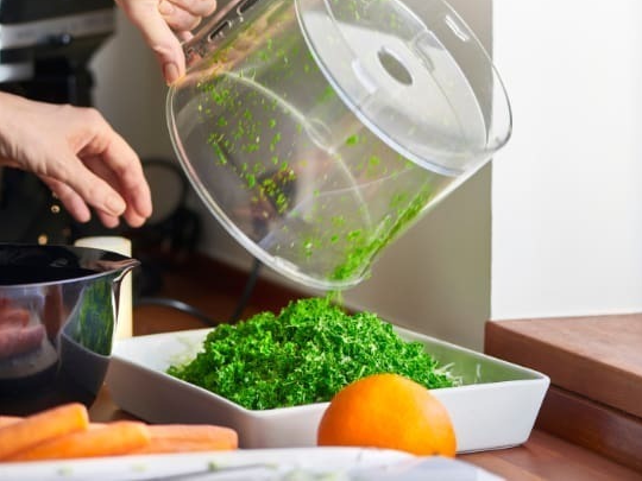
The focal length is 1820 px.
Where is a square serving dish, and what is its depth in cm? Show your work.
Position in the image: (470, 405)
Edge pixels: (106, 380), (541, 402)
Size in pixels = √((541 − 106)² + (402 − 380)²) = 436 px
Real size ≈ 28.2 cm
Distance = focal length × real size ÷ size in pixels = 1820 × 28.2 ÷ 436 = 117.7 cm
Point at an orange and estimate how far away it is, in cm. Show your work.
Position in the image: (388, 417)
Edge pixels: (325, 411), (452, 425)
Size in pixels = √((452 − 325)² + (425 − 411)²) = 128 px
Real size ≈ 7.3 cm
Distance = focal length × real size ÷ size in pixels = 1820 × 7.3 ÷ 128 = 103.8 cm
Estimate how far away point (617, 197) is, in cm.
135.9
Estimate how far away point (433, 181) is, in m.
1.113
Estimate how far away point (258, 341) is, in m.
1.203
